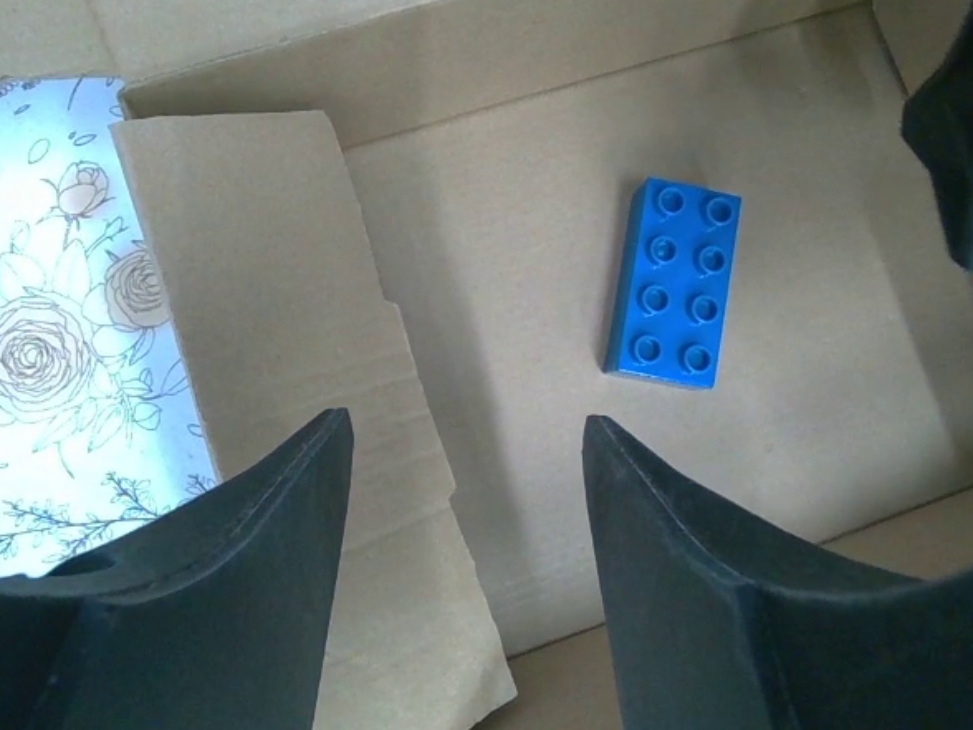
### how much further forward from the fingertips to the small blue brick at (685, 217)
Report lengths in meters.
About 0.098 m along the axis.

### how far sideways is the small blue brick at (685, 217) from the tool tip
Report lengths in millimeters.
I'd say 69 mm right.

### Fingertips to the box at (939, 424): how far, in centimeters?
I'd put it at 19.4 cm.

